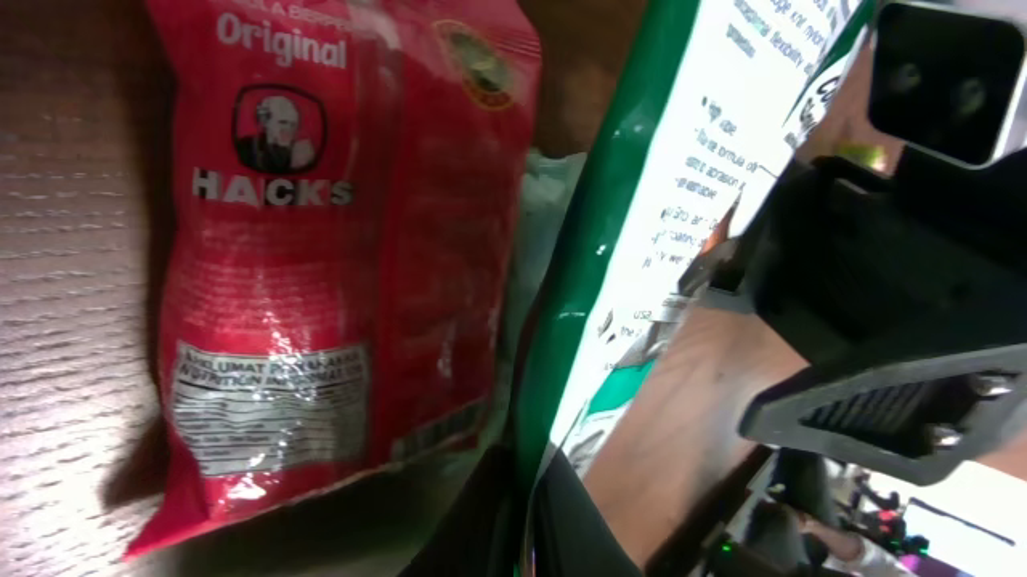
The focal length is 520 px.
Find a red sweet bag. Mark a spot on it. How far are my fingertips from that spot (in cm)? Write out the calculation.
Where the fingertips would meet: pixel (512, 473), depth: about 9.5 cm
Red sweet bag: pixel (321, 241), depth: about 11.4 cm
Ahead = object depth - fingertip depth = 11.4 - 9.5 = 1.9 cm
Right of the fingertips: about -4.2 cm
Down from the fingertips: about -4.4 cm
Distance = sqrt(ahead^2 + right^2 + down^2) = sqrt(1.9^2 + (-4.2)^2 + (-4.4)^2) = 6.4 cm
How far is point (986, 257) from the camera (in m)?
0.142
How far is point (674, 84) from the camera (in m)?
0.062
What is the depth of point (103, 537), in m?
0.129
